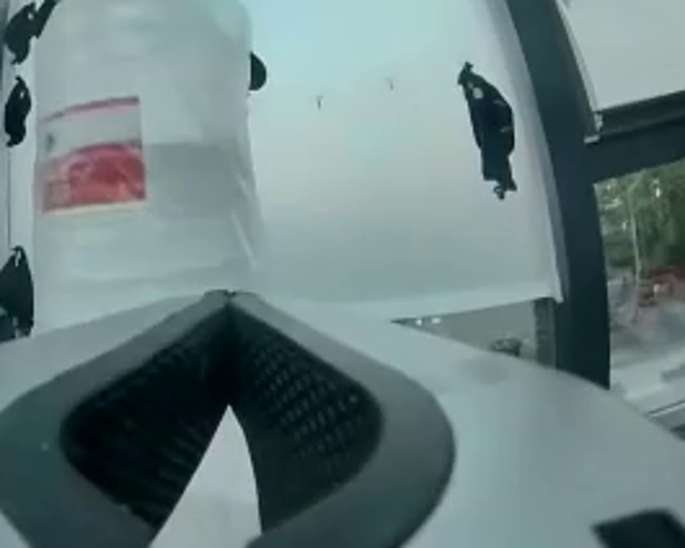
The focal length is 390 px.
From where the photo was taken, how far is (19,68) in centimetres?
95.8

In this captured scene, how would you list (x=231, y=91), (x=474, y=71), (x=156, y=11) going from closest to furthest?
(x=156, y=11), (x=231, y=91), (x=474, y=71)

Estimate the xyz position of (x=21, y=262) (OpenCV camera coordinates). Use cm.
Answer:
(-107.2, 5.1, 110.0)

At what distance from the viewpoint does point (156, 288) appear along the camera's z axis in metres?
0.327

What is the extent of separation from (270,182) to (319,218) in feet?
0.485

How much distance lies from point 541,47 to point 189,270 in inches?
31.49

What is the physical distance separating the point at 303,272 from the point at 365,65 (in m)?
0.509

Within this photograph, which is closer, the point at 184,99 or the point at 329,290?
the point at 184,99

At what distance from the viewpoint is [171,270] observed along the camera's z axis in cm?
32.9

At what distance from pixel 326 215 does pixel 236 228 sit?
0.569 metres

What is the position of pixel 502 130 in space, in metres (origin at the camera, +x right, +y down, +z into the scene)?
(0.354, -0.278, 0.809)

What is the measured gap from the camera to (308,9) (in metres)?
0.821

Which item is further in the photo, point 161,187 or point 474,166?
point 474,166

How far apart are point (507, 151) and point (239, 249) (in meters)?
0.682

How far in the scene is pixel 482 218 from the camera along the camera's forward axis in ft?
2.848

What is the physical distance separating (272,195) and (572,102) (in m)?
0.686

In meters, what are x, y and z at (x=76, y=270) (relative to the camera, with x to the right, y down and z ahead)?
(-0.238, 0.013, 0.316)

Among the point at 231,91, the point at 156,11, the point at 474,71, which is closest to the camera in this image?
the point at 156,11

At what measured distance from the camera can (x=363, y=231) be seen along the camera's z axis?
2.991ft

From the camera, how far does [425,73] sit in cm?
82.0

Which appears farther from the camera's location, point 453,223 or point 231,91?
point 453,223

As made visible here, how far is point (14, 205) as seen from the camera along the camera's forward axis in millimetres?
1077

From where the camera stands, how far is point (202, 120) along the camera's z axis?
1.088ft
